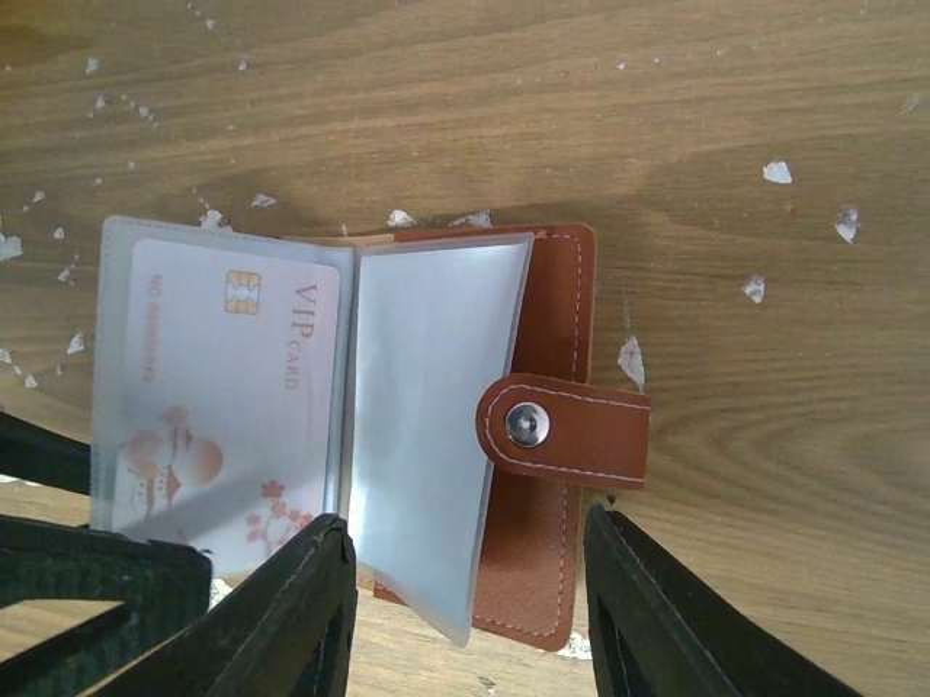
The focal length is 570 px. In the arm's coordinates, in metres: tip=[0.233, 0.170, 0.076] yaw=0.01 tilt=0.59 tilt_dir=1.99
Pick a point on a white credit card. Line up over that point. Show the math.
White credit card: at (230, 330)
Where the gripper would land: (520, 496)
Gap right in the image ≈ -0.074 m
Gap up in the image ≈ 0.043 m
Image right, in the arm's axes = (cos(yaw), sin(yaw)) = (cos(0.01), sin(0.01)) = (1.000, 0.010)
Image up, in the arm's axes = (-sin(yaw), cos(yaw)) = (-0.010, 1.000)
Move = gap right · image right + gap up · image up = -0.074 · (1.000, 0.010) + 0.043 · (-0.010, 1.000) = (-0.074, 0.042) m
Target = tip + move = (0.233, 0.170) + (-0.074, 0.042) = (0.159, 0.212) m
Length of the move = √((-0.074)² + 0.042²) = 0.085 m
Already lined up (within 0.02 m)? 0.085 ≥ 0.02, so no
